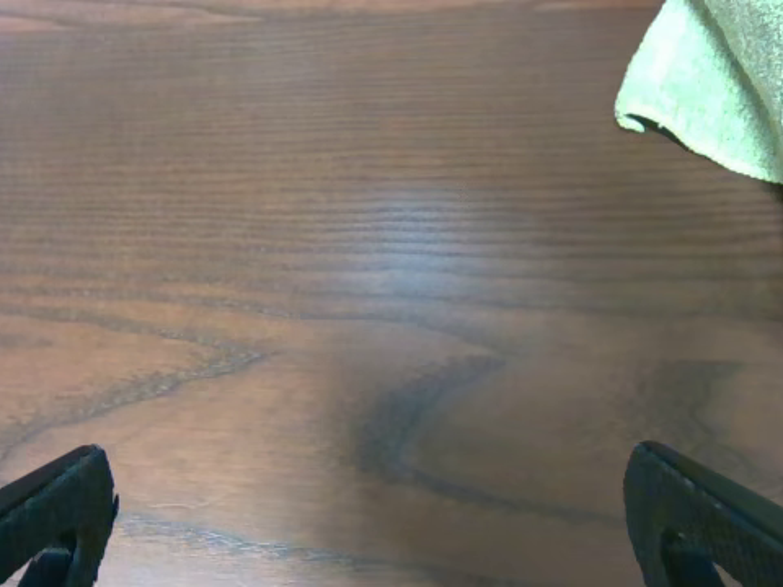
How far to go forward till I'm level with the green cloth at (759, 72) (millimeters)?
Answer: The green cloth at (759, 72): 129 mm.
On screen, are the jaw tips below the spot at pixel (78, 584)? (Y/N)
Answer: N.
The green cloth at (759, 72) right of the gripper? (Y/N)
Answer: Y
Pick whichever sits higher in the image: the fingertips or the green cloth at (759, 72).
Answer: The green cloth at (759, 72) is higher in the image.
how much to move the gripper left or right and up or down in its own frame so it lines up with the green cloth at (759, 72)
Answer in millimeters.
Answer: Shift 139 mm right and 65 mm up.
